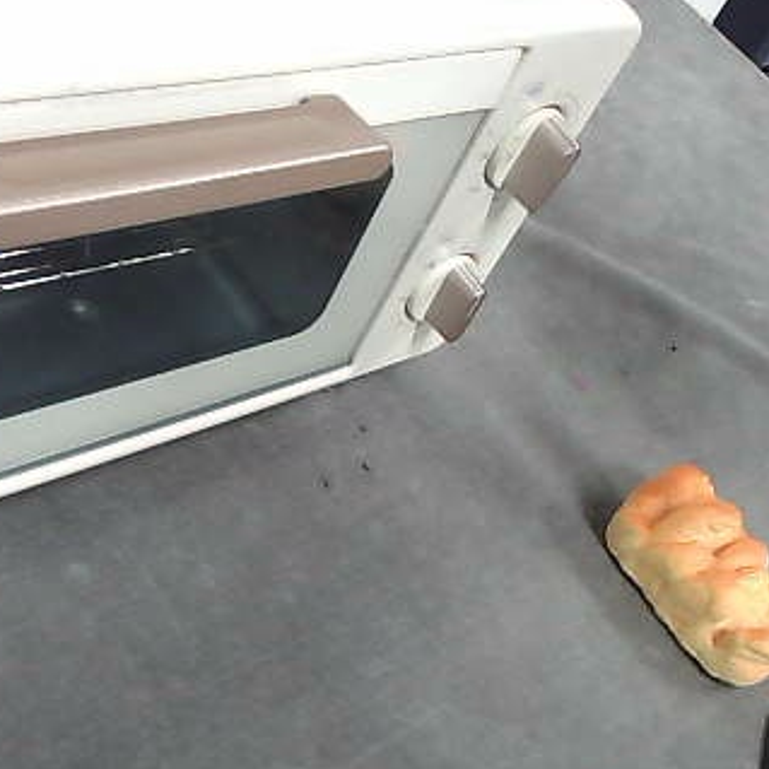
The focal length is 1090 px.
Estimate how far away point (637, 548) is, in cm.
51.4
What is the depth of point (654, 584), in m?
0.51
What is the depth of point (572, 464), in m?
0.56
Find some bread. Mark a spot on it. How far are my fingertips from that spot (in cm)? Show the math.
Where the fingertips would meet: pixel (376, 751), depth ≈ 12.3 cm
Bread: pixel (738, 613), depth ≈ 48.7 cm
Ahead = object depth - fingertip depth = 48.7 - 12.3 = 36.4 cm
Right of the fingertips ≈ 16.4 cm
Down from the fingertips ≈ 2.6 cm
Straight-line distance = √(ahead² + right² + down²) = √(36.4² + 16.4² + 2.6²) = 40.0 cm
